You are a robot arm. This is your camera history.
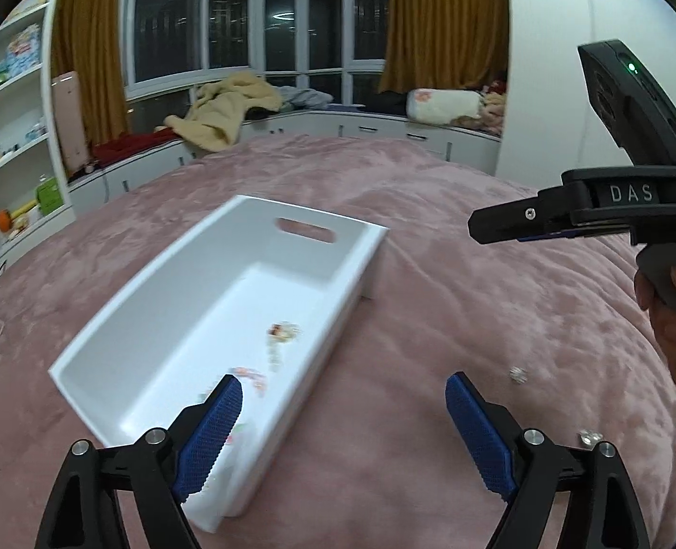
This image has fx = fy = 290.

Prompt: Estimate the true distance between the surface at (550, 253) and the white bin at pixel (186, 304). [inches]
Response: 23.6 inches

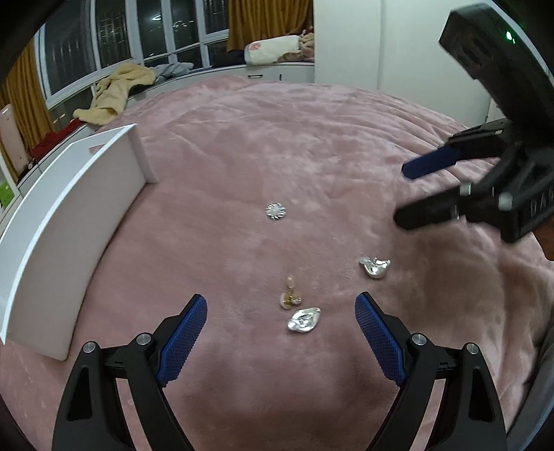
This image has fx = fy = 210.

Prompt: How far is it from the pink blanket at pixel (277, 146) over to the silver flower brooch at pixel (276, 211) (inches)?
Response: 5.7 inches

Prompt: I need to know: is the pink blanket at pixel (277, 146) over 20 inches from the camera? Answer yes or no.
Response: no

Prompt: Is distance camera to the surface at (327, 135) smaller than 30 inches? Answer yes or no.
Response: yes

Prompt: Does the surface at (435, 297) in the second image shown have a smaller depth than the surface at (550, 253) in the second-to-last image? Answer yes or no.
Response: yes

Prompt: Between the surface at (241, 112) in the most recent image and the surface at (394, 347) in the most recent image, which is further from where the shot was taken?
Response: the surface at (241, 112) in the most recent image

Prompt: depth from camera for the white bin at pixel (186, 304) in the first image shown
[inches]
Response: 11.2 inches

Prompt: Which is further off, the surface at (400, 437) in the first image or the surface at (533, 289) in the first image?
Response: the surface at (533, 289) in the first image

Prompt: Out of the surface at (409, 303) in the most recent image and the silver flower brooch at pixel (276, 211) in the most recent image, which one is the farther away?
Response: the silver flower brooch at pixel (276, 211) in the most recent image

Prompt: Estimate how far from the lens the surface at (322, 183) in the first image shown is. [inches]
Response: 21.8 inches

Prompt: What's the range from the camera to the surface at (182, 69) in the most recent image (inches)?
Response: 57.7 inches

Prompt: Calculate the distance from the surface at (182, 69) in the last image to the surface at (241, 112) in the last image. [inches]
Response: 77.4 inches

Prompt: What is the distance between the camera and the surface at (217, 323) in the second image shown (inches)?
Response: 6.3 inches

